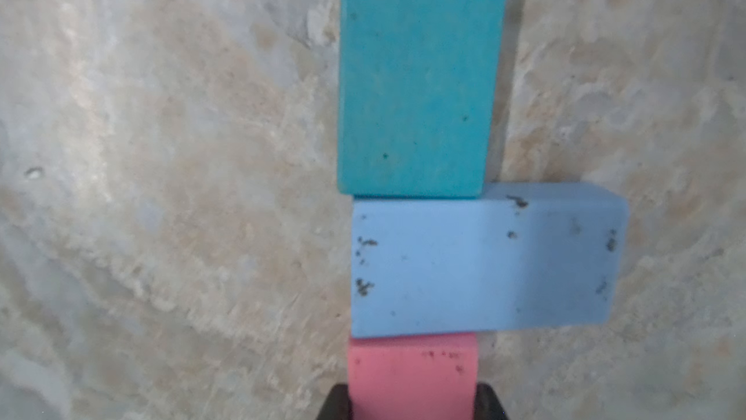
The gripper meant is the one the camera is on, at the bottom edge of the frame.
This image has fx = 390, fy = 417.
Operator: Which is nearer the fingertip pads, the pink block at (x=411, y=415) or the light blue block at (x=487, y=259)?
Robot: the pink block
Operator: Distance between end-effector fingertips and the teal block at (x=420, y=18)? No need to be exact.
Robot: 8 cm
